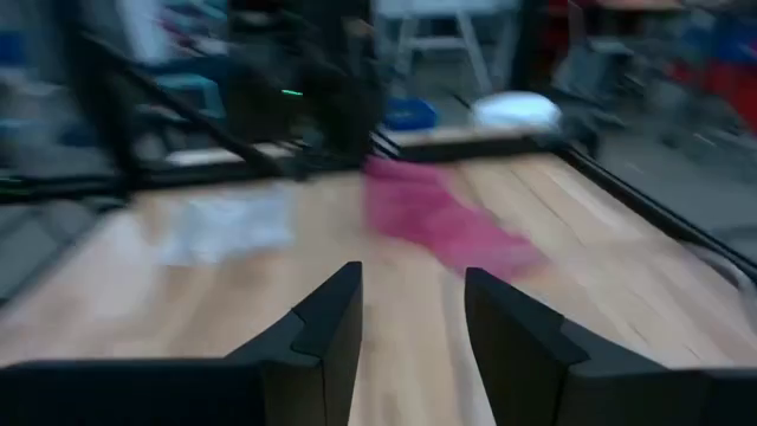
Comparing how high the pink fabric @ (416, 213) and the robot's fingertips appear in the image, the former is higher.
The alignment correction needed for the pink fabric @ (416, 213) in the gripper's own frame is 1.3 inches to the right and 4.4 inches down.
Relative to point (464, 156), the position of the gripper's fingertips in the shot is lower.
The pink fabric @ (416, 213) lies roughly 14.7 inches from the fingertips.
